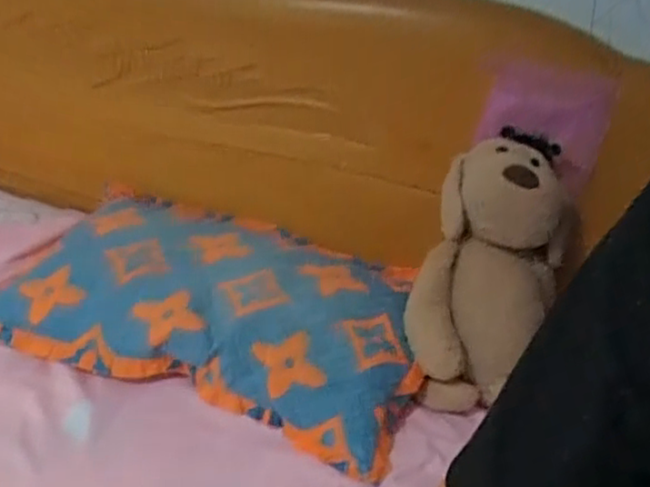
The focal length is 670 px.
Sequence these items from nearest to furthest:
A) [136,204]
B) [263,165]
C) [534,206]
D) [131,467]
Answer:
[131,467] → [534,206] → [136,204] → [263,165]

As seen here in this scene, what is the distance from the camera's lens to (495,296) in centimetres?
109.3

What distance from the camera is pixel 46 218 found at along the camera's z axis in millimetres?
1344

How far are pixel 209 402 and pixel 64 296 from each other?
0.971 ft

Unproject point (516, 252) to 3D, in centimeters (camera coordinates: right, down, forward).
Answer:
(30.4, 1.4, 106.0)

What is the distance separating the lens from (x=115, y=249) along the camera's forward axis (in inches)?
43.51

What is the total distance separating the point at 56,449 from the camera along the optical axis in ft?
3.014

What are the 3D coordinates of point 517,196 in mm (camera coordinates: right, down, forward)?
(293, -71, 1016)

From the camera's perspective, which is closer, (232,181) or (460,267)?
(460,267)

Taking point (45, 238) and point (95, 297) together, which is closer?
point (95, 297)

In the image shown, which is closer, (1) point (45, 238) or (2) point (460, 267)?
(2) point (460, 267)

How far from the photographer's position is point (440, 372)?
106.7cm

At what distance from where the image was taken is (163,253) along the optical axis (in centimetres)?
111.6

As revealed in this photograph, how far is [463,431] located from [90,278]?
2.111 ft

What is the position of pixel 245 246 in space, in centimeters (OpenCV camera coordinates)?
(-14.2, 0.6, 119.3)

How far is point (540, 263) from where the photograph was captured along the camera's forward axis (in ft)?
3.612

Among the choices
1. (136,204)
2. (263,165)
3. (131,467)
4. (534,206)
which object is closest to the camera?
(131,467)

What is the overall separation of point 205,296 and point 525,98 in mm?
686

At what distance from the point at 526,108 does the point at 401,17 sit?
0.322 meters

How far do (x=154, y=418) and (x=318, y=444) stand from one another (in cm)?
24.8

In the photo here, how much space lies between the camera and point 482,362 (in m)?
1.085

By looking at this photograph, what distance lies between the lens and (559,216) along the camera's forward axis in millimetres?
1082

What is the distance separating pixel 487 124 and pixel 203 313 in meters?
0.619
